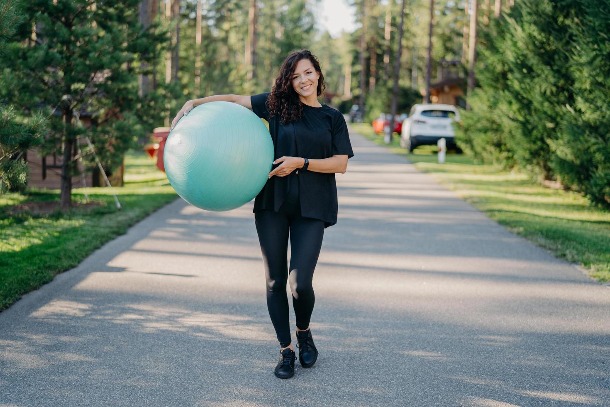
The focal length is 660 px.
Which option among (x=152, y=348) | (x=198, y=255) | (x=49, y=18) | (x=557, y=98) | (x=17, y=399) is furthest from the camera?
(x=557, y=98)

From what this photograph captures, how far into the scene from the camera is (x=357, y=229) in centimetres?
996

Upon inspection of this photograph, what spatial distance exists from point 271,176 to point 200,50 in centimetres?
2848

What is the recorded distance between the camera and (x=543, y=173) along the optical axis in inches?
595

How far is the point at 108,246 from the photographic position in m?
8.28

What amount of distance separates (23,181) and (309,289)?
2.86 m

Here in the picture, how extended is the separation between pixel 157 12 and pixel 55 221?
2213 cm

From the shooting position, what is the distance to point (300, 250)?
4.09m

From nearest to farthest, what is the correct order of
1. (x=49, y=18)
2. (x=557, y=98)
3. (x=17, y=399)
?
(x=17, y=399) < (x=49, y=18) < (x=557, y=98)

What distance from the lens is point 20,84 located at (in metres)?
9.62

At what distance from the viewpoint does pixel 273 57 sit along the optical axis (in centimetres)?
7519

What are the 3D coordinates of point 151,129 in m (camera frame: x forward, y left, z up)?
(11.73, 2.72, 1.30)

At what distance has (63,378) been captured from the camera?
13.2 feet

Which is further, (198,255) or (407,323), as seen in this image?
(198,255)

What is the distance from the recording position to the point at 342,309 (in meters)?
5.76

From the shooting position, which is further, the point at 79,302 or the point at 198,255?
the point at 198,255

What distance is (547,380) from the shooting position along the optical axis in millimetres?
4133

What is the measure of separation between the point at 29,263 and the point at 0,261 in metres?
0.35

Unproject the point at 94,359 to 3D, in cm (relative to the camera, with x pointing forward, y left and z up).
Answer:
(436, 139, -103)

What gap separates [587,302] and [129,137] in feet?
24.6

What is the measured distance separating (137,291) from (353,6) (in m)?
75.8

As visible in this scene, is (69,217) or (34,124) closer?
(34,124)

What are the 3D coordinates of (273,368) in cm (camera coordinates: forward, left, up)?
(429, 20, -107)
